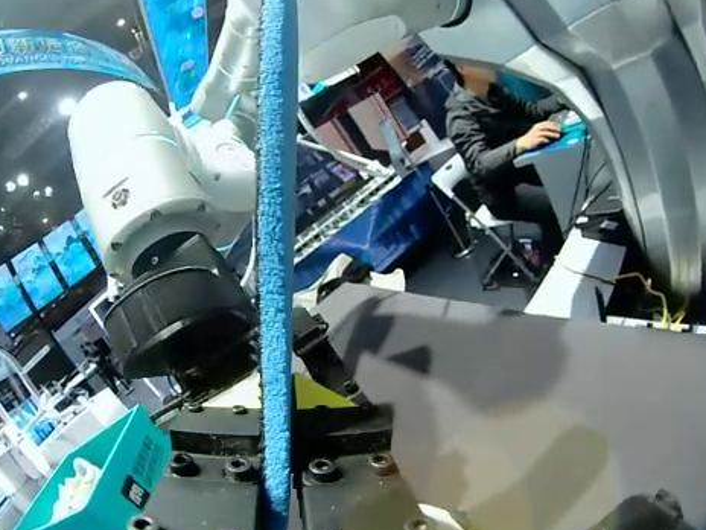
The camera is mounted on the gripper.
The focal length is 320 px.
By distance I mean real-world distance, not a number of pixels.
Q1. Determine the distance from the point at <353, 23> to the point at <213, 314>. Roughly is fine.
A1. Around 301 millimeters, point to point.

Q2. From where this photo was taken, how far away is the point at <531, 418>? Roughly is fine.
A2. The camera is 248 millimeters from the point at <531, 418>.

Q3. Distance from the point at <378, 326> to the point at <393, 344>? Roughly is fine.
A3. The distance is about 92 millimeters.

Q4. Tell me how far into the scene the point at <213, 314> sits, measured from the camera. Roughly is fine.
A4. Close to 130 millimeters.

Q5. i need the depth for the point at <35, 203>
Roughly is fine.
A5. About 3890 millimeters.

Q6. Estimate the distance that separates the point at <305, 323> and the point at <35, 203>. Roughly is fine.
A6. My estimate is 7209 millimeters.

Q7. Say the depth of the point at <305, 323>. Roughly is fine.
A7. It's about 185 millimeters away.

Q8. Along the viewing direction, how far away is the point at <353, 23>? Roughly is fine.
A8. The depth is 258 millimeters.

